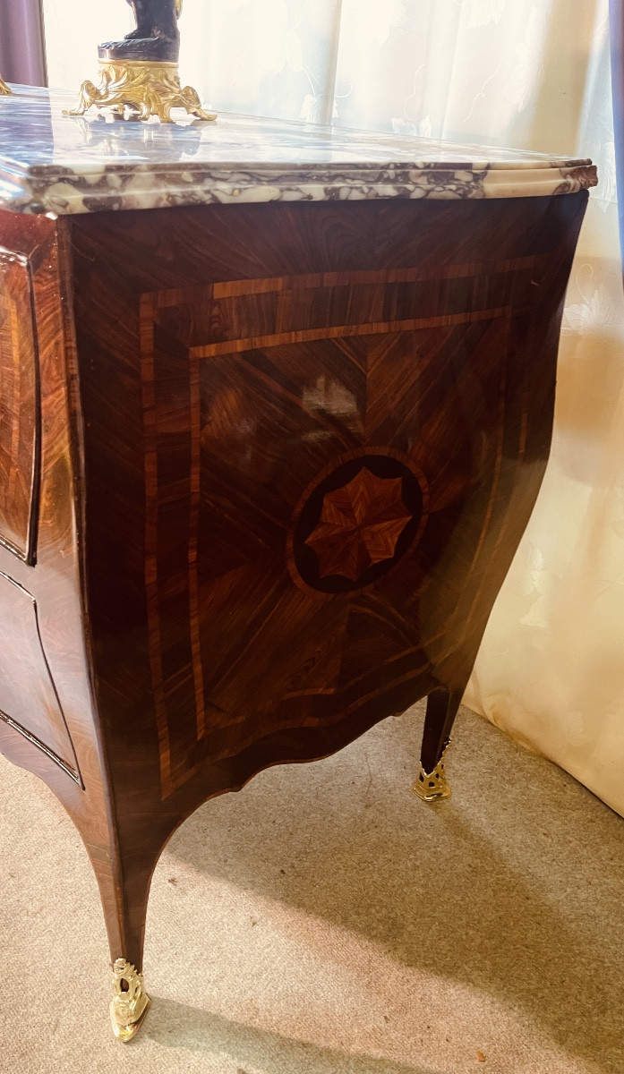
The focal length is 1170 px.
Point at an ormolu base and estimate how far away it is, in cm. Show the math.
Pixel: (140, 92)
Edge pixels: (81, 88), (215, 113)
Size in the image = √((215 − 81)² + (113 − 88)²) = 136 px
Actual size ≈ 15.8 cm
Distance from the camera = focal length × actual size ÷ size in the image = 1170 × 15.8 ÷ 136 = 135.9 cm
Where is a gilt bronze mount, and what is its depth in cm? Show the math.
Pixel: (128, 1001)
Edge pixels: (123, 958), (127, 1042)
Size in the image = √((127 − 123)² + (1042 − 958)²) = 84 px
Actual size ≈ 9.7 cm
Distance from the camera = focal length × actual size ÷ size in the image = 1170 × 9.7 ÷ 84 = 135.1 cm
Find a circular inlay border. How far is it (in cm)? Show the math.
Pixel: (335, 543)
Edge pixels: (297, 584), (412, 460)
Size in the image = √((412 − 297)² + (584 − 460)²) = 169 px
Actual size ≈ 17.5 cm
Distance from the camera = focal length × actual size ÷ size in the image = 1170 × 17.5 ÷ 169 = 121.2 cm
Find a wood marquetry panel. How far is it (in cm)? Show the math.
Pixel: (308, 490)
Edge pixels: (166, 791), (386, 272)
Size in the image = √((386 − 166)² + (791 − 272)²) = 564 px
Actual size ≈ 56.2 cm
Distance from the camera = focal length × actual size ÷ size in the image = 1170 × 56.2 ÷ 564 = 116.6 cm
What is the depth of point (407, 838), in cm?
166.3
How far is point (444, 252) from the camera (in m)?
1.130
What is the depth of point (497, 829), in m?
1.699
